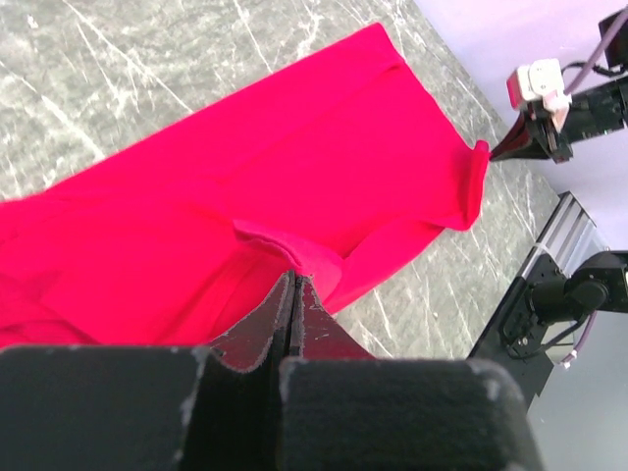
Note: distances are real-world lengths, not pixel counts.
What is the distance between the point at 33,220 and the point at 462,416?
15.05 inches

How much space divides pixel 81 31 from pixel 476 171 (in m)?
0.535

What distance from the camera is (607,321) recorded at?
0.686 metres

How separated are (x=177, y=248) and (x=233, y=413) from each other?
1.156ft

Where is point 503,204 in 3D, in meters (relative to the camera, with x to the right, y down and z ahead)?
(0.327, -0.057, 0.652)

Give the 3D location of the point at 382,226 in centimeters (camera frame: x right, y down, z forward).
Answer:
(9.2, -1.6, 50.7)

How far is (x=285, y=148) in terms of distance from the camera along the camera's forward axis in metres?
0.473

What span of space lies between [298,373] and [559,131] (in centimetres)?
50.7

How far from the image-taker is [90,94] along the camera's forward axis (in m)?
0.391

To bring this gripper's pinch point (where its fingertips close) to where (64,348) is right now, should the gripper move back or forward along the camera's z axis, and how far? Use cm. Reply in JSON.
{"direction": "back", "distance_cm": 11.5}

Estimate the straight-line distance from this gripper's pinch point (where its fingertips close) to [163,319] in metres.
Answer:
0.250

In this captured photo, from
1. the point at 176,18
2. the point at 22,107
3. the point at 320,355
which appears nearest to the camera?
the point at 320,355

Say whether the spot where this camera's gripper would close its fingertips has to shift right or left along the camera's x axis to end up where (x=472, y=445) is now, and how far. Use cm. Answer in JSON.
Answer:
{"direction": "right", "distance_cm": 1.8}

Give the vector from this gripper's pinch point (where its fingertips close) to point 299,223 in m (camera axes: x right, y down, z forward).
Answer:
(-0.009, -0.035, 0.304)

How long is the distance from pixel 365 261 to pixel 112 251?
0.275 metres

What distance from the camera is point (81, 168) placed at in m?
0.367

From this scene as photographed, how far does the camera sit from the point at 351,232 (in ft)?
1.588

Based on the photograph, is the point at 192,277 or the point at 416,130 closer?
the point at 192,277

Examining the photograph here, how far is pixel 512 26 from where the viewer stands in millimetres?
658

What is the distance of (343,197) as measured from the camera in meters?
0.495

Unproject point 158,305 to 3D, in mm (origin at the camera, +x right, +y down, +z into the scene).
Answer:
(-143, 63, 356)

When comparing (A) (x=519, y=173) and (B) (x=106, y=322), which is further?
(A) (x=519, y=173)

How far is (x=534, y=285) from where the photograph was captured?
0.605 m

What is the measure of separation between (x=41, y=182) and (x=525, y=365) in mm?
643

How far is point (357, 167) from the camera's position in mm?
521

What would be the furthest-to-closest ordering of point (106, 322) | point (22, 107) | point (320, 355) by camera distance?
1. point (22, 107)
2. point (106, 322)
3. point (320, 355)

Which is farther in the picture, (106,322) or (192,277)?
(192,277)
